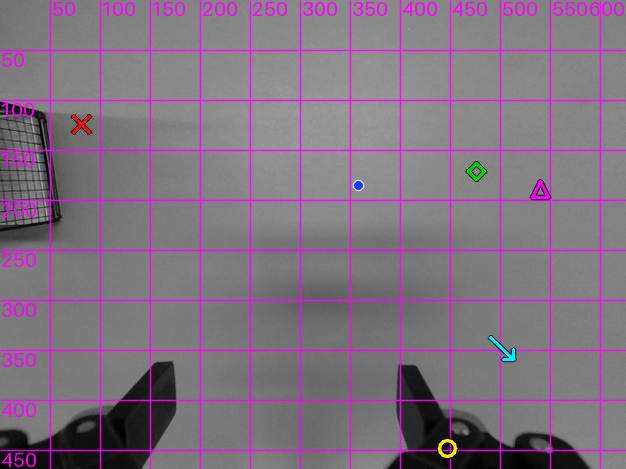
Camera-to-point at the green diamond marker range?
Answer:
20.6 inches
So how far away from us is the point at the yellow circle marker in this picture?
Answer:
3.8 inches
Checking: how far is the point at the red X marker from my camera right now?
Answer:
21.2 inches
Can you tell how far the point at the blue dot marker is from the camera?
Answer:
21.0 inches
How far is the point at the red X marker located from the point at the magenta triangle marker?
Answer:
25.8 inches
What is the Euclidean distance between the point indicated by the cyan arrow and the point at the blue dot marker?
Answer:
13.8 inches
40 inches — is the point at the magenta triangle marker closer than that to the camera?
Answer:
yes
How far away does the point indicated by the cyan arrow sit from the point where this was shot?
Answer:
22.2 inches
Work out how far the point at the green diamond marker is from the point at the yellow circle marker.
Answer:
19.3 inches
